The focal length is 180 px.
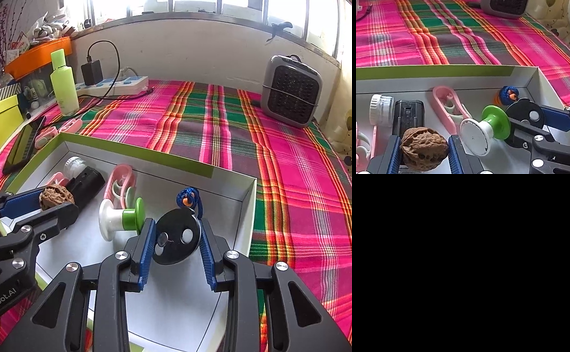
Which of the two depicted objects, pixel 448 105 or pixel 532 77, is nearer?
pixel 448 105

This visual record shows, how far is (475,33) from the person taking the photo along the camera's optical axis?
31.3cm

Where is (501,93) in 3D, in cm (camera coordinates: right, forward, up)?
(4.0, 18.9, -0.7)

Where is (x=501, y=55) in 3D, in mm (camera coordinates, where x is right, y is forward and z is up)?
(61, 280, 48)

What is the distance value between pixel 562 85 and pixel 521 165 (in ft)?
0.562

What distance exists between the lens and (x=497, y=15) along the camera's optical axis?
39.8 centimetres

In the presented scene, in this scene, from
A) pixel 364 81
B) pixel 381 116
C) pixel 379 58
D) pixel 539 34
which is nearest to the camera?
pixel 381 116

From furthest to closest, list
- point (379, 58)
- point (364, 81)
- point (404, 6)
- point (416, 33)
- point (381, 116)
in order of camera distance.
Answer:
point (404, 6)
point (416, 33)
point (379, 58)
point (364, 81)
point (381, 116)

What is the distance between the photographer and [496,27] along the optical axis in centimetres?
35.5

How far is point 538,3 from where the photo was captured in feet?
2.045

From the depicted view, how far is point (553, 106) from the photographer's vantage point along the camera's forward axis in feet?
0.618

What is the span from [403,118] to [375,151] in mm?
35

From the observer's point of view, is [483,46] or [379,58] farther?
[483,46]

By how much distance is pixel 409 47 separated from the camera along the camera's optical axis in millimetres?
243

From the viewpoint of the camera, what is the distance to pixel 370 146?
0.121 metres

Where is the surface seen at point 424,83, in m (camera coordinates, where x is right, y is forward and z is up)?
(-0.038, 0.180, 0.004)

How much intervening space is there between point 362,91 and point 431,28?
0.167m

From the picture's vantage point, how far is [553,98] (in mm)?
189

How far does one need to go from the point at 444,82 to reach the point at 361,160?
0.110 metres

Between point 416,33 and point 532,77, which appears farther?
point 416,33

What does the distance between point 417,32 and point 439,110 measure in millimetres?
164

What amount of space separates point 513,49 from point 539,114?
161 millimetres

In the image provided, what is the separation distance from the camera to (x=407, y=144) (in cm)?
10.4
